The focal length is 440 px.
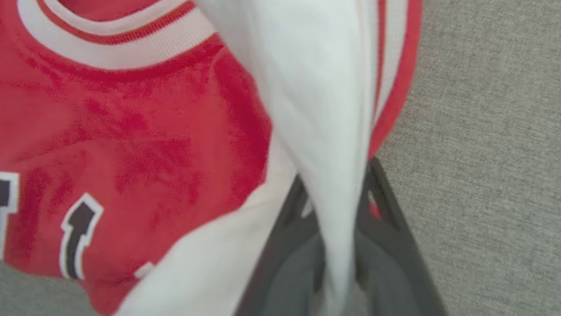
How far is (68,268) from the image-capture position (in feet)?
0.50

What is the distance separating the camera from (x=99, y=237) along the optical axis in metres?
0.15

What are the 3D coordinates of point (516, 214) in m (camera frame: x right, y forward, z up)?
(0.082, 0.145, -0.020)

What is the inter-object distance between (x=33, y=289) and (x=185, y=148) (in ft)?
0.25

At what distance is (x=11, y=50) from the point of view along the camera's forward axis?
17.7 centimetres

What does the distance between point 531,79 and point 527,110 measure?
1.3 cm

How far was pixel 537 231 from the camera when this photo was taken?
14.2cm

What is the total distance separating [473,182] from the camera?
5.87 inches

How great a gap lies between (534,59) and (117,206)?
16.0 centimetres

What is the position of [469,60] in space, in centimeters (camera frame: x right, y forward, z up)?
(7.3, 15.9, 3.7)

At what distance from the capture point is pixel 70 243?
0.498 ft

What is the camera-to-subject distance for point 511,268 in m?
0.14

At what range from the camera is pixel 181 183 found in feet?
0.51

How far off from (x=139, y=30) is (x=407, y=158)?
11.3 cm

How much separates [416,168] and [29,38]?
15.5 centimetres

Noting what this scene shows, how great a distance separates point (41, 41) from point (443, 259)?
16.8 cm

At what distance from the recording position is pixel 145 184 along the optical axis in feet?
0.51

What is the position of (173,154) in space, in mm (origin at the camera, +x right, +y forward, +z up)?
(-38, 160, 2)
